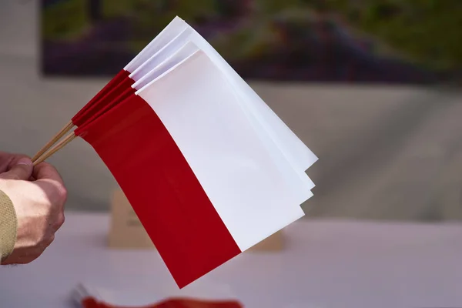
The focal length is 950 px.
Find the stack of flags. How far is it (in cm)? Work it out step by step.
Location: (195, 153)
Endpoints: (123, 70), (264, 236)
Size in pixels = √((264 - 123)² + (236 - 70)²) = 218 px
Actual size ≈ 25.0 cm
Depth = focal length × actual size / size in pixels = 950 × 25.0 / 218 = 108.9 cm
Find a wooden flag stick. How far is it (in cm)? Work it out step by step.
Location: (55, 148)
Endpoints: (34, 165), (75, 134)
Size in pixels = √((75 - 34)² + (165 - 134)²) = 51 px
Actual size ≈ 5.7 cm
Depth = focal length × actual size / size in pixels = 950 × 5.7 / 51 = 106.2 cm
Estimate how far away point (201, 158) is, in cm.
109.5
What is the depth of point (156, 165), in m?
1.112
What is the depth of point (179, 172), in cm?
110.7
